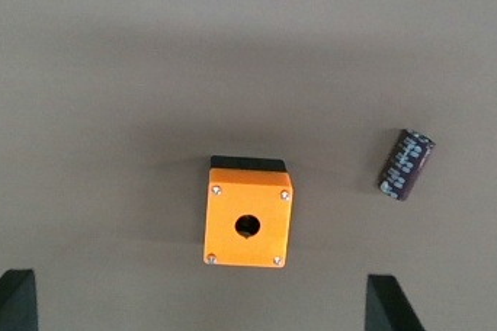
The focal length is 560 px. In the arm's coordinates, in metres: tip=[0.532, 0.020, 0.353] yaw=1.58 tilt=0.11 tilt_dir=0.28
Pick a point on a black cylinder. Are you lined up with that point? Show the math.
Black cylinder: pixel (406, 164)
Spot straight below the gripper: (216, 65)
Offset right in the picture ~ 0.173 m
Offset up in the picture ~ -0.093 m
Picture right, in the arm's axes = (cos(yaw), sin(yaw)) = (cos(1.58), sin(1.58)) = (-0.009, 1.000)
Picture up, in the arm's axes = (-sin(yaw), cos(yaw)) = (-1.000, -0.009)
Move = offset right * picture right + offset up * picture up = 0.173 * (-0.009, 1.000) + (-0.093) * (-1.000, -0.009) = (0.091, 0.174) m
New position = tip + move = (0.532, 0.020) + (0.091, 0.174) = (0.623, 0.194) m
Length of the move = sqrt(0.091**2 + 0.174**2) = 0.196 m
Lined up (within 0.02 m)? 0.196 >= 0.02, so no
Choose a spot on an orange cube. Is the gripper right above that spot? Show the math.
Orange cube: pixel (250, 221)
Spot straight below the gripper: (216, 65)
Offset right in the picture ~ 0.028 m
Offset up in the picture ~ -0.137 m
Picture right, in the arm's axes = (cos(yaw), sin(yaw)) = (cos(1.58), sin(1.58)) = (-0.009, 1.000)
Picture up, in the arm's axes = (-sin(yaw), cos(yaw)) = (-1.000, -0.009)
Move = offset right * picture right + offset up * picture up = 0.028 * (-0.009, 1.000) + (-0.137) * (-1.000, -0.009) = (0.137, 0.029) m
New position = tip + move = (0.532, 0.020) + (0.137, 0.029) = (0.669, 0.049) m
Length of the move = sqrt(0.137**2 + 0.029**2) = 0.140 m
Lined up (within 0.02 m)? 0.140 >= 0.02, so no
